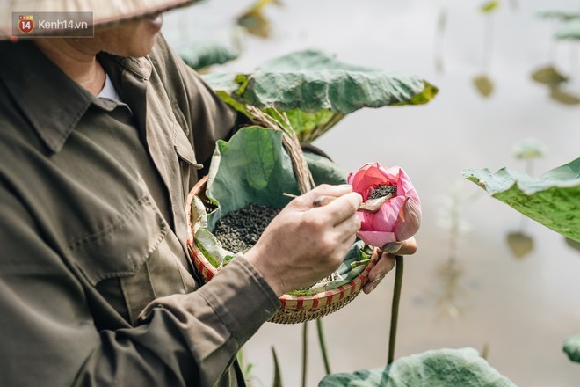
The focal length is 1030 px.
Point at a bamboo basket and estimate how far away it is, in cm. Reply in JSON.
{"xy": [287, 301], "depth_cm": 142.2}
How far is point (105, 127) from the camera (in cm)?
136.2
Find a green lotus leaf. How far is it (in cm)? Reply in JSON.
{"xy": [318, 89], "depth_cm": 176.0}
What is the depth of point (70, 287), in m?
1.263
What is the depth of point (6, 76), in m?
1.274
